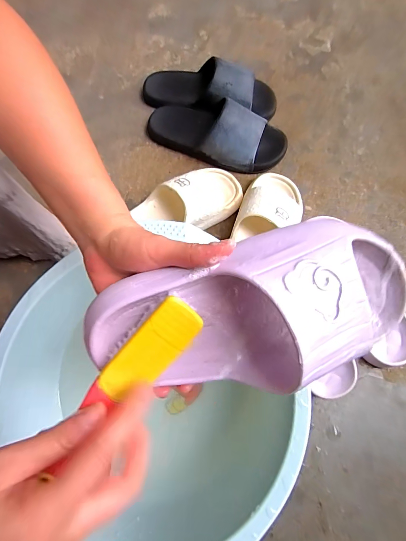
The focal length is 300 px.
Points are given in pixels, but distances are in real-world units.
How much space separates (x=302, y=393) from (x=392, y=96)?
25.10 inches

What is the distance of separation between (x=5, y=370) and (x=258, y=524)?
1.030ft

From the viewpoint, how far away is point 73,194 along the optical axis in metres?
0.249

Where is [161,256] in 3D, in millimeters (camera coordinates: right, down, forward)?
(-31, -10, 225)

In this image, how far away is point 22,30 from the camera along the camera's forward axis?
24.7 cm

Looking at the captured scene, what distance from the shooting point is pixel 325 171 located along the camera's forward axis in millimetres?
572

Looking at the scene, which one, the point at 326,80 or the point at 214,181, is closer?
the point at 214,181

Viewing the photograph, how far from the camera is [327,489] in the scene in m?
0.437

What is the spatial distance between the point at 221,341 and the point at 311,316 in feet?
0.259

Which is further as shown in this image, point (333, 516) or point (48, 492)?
point (333, 516)

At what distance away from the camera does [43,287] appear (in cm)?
36.7

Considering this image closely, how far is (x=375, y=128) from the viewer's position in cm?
60.3

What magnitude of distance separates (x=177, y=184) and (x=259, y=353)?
1.093ft

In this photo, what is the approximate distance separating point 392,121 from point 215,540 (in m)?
0.740

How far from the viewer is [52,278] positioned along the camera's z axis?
37.0 cm

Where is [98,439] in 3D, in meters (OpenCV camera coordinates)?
(-0.062, 0.101, 0.184)

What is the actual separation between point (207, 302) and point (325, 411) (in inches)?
13.45

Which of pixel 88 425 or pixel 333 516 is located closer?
pixel 88 425

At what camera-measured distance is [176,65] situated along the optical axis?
64.0 cm

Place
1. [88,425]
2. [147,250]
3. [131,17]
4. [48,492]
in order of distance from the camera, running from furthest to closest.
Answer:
[131,17]
[147,250]
[88,425]
[48,492]

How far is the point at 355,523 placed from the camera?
42.7 cm

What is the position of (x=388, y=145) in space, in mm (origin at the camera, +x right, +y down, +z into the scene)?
(366, -248, 589)

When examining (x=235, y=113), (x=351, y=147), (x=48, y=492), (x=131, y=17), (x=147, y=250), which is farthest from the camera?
(x=131, y=17)
